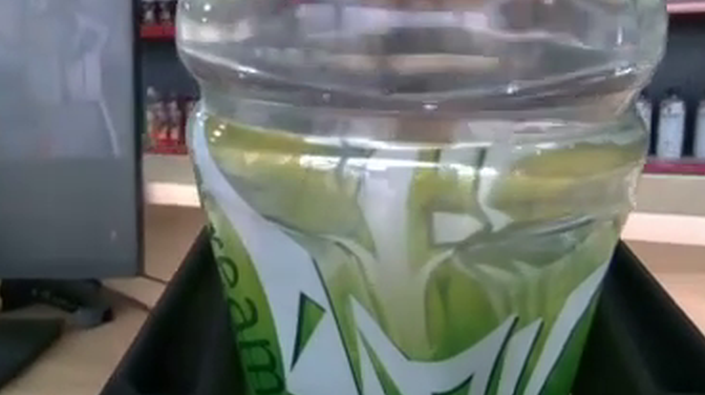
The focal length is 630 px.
depth of point (88, 14)
Use cm. Just the number.
51.8
depth of point (21, 382)
Use cm. Just the number.
56.3
depth of point (42, 292)
Use cm. Just the number.
68.8
depth of point (176, 199)
Use cm. Just the number.
53.9
depth of point (16, 388)
Use cm. Just the number.
55.3
